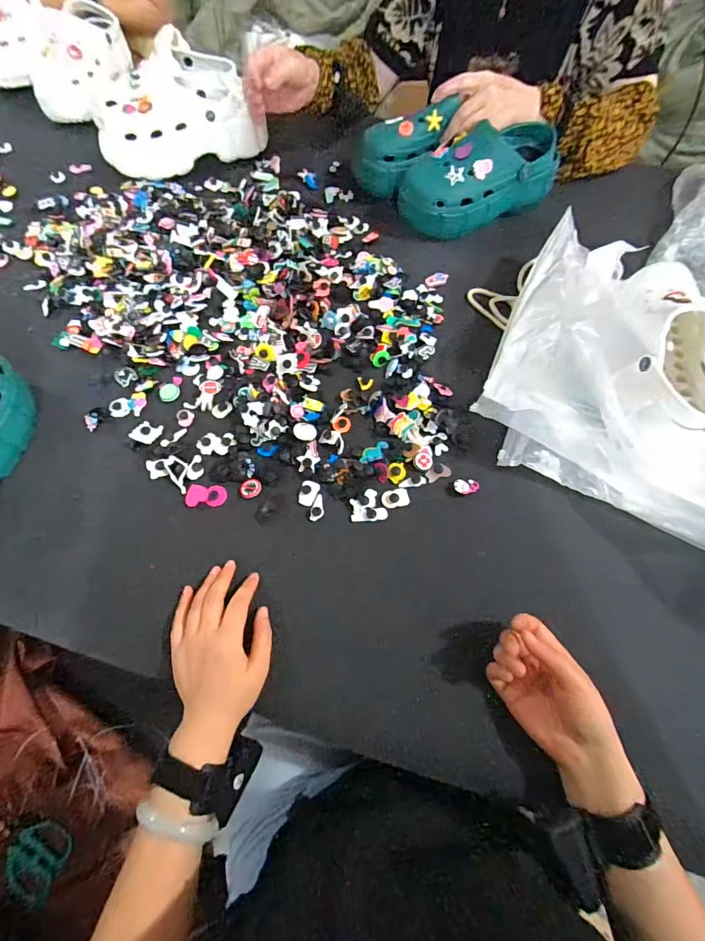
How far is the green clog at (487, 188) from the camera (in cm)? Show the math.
Edges: (397, 208), (556, 141)
Actual span ≈ 27.2 cm
Apparent span = √((556 − 397)² + (208 − 141)²) = 173 px
Focal length ≈ 400 px
Depth = focal length × actual span ÷ apparent span = 400 × 27.2 ÷ 173 = 62.9 cm
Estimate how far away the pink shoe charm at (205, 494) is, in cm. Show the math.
Edges: (184, 496), (227, 496)
Actual span ≈ 5.1 cm
Apparent span = 227 − 184 = 43 px
Depth = focal length × actual span ÷ apparent span = 400 × 5.1 ÷ 43 = 47.4 cm
